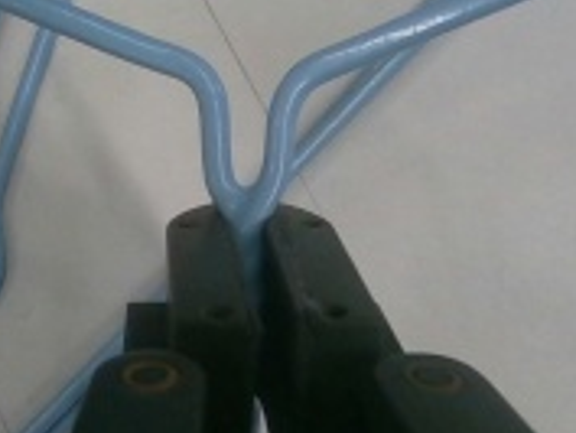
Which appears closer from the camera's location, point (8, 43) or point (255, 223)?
point (255, 223)

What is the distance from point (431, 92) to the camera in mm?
177

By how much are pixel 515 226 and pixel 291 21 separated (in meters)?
0.07

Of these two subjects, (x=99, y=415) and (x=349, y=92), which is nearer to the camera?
(x=99, y=415)

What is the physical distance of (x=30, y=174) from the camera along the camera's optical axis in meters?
0.17

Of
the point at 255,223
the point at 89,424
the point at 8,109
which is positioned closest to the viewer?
the point at 89,424

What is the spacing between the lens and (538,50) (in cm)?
18.0

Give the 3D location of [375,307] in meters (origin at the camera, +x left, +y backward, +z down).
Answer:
(-0.009, -0.081, 0.010)

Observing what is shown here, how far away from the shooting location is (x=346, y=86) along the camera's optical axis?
0.17m

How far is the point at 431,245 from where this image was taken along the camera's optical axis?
17.6cm

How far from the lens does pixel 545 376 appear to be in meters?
0.18

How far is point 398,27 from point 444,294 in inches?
3.80

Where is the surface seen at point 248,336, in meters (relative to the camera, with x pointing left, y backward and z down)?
(0.004, -0.076, 0.013)

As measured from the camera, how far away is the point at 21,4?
0.09 m

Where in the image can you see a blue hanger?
[216,125]

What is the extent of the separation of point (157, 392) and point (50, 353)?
109 mm

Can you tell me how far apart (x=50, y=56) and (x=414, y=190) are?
0.09 metres

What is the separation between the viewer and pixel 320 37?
0.17 m
